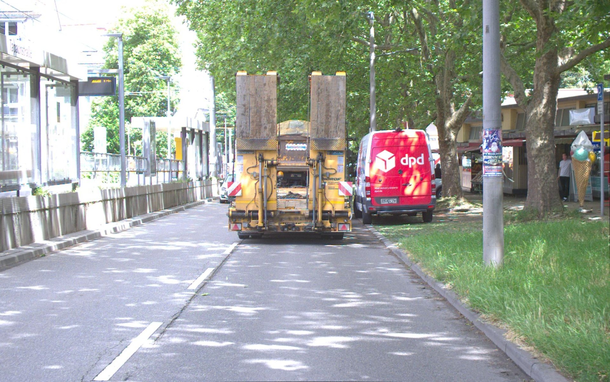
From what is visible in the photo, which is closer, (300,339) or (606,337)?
(606,337)

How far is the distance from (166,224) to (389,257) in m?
11.2

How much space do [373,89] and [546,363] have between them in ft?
122

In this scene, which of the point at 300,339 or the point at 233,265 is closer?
the point at 300,339

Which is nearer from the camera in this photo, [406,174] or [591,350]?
[591,350]

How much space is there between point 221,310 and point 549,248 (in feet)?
17.0

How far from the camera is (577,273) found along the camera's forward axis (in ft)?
41.1

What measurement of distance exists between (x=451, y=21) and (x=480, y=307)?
29.0 metres

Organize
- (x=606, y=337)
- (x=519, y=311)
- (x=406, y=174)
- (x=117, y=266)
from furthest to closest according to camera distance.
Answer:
(x=406, y=174)
(x=117, y=266)
(x=519, y=311)
(x=606, y=337)

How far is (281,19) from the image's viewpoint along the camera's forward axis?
33366 millimetres

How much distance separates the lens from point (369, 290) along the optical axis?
1417cm

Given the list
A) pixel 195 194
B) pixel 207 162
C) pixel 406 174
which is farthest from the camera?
pixel 207 162

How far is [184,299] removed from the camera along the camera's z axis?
13.0 metres

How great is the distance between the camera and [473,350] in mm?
9472

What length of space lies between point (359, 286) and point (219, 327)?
4222 millimetres

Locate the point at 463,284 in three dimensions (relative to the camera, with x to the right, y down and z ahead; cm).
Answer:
(190, 114, 1291)

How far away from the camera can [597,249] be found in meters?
15.4

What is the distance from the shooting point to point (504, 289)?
36.2ft

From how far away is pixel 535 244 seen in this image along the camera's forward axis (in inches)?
634

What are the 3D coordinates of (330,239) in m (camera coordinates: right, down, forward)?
(0.61, 1.15, 23.98)

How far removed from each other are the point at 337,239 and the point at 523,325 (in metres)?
14.8

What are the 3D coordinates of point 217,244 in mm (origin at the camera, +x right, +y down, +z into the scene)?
(-1741, 1162, 22215)

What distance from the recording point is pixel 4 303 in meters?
12.3
